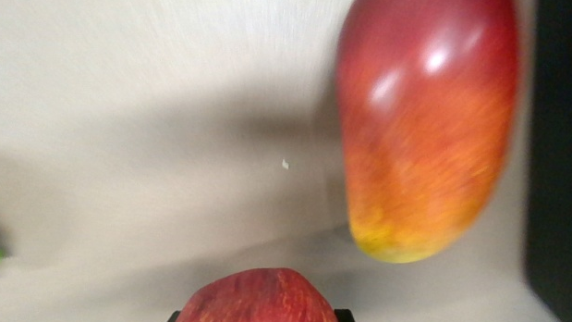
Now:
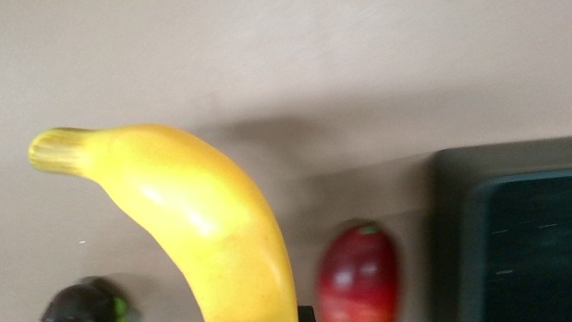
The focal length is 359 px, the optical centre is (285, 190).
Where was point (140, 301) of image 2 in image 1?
[5, 203]
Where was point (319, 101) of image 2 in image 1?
out of view
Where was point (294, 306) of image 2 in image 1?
moved
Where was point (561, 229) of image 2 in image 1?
out of view
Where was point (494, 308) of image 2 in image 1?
out of view
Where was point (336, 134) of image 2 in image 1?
out of view
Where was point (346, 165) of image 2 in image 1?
out of view
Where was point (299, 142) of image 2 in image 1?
out of view
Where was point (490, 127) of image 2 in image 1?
out of view
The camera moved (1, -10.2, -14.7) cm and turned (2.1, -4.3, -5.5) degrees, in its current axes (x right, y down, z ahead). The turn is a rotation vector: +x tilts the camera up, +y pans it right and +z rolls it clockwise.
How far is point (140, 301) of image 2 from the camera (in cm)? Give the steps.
Same point in image 1: (5, 203)
Lens distortion: small
Corrected for the turn = (5, 203) rotated by (-2.1, 4.3, 5.5) degrees = (45, 191)
Disparity in y = 191 − 301 = -110 px
Pixels from centre = 191 − 190 = 1 px
Depth = (focal length × move down − pixels from centre × move ahead) ÷ disparity = (359 × (-10.2) − 1 × (-14.7)) ÷ (-110) = (-3661.8 − (-14.7)) ÷ (-110) = -3647.1 ÷ (-110) = 33.2 cm
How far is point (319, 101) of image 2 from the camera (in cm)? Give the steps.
Same point in image 1: out of view, so can't triangulate
Depth by eye ≈ 26.3 cm
